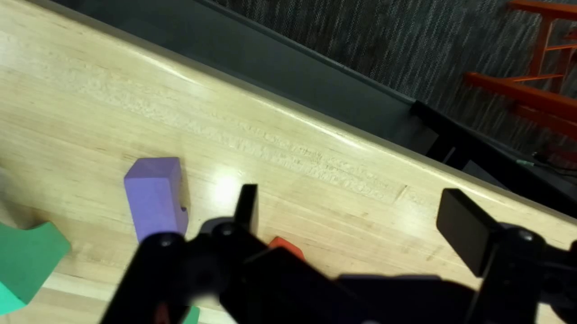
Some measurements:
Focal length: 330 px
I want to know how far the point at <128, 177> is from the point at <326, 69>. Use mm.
1144 millimetres

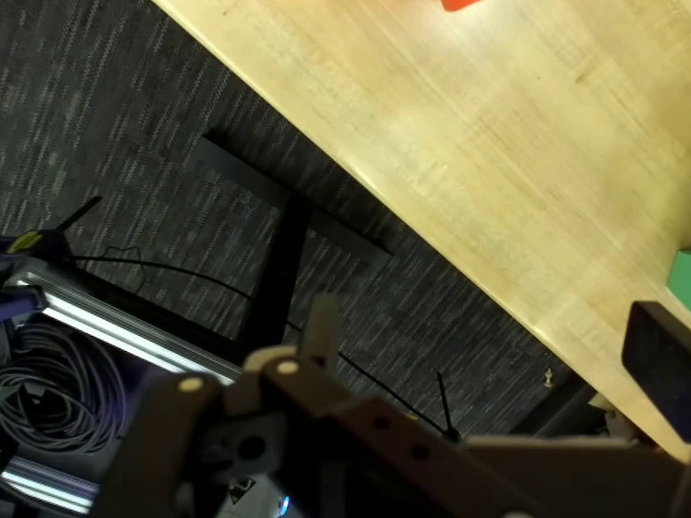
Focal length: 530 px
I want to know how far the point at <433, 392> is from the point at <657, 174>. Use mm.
1503 millimetres

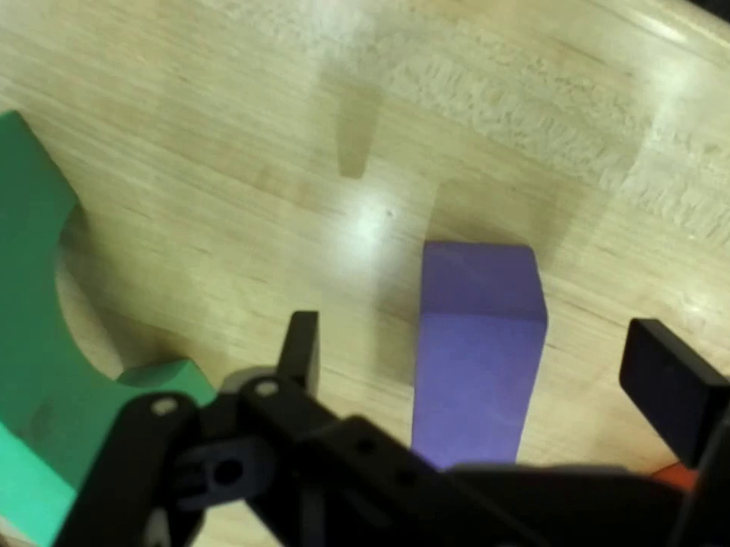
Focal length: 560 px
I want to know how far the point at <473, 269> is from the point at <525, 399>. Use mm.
44 millimetres

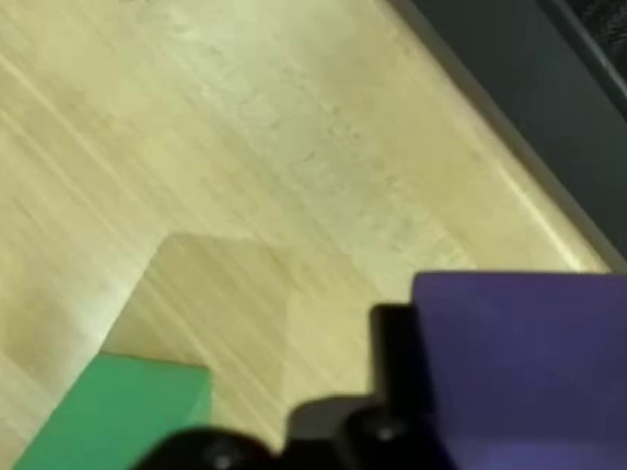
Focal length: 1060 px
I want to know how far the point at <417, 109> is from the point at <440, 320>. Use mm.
134 millimetres

